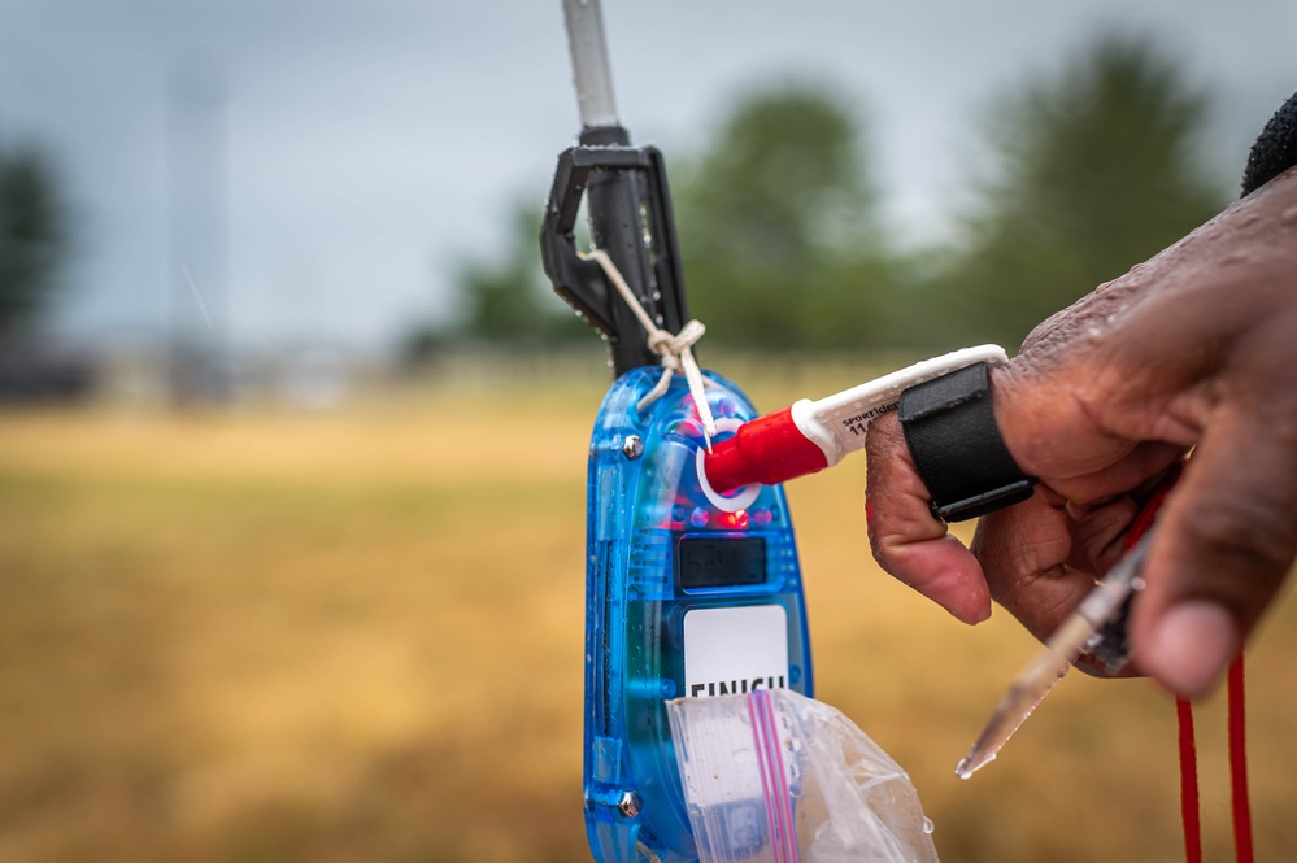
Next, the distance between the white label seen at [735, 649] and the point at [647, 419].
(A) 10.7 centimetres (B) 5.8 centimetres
B

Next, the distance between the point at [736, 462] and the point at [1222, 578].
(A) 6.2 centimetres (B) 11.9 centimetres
B

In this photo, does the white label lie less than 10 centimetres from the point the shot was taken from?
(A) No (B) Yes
A

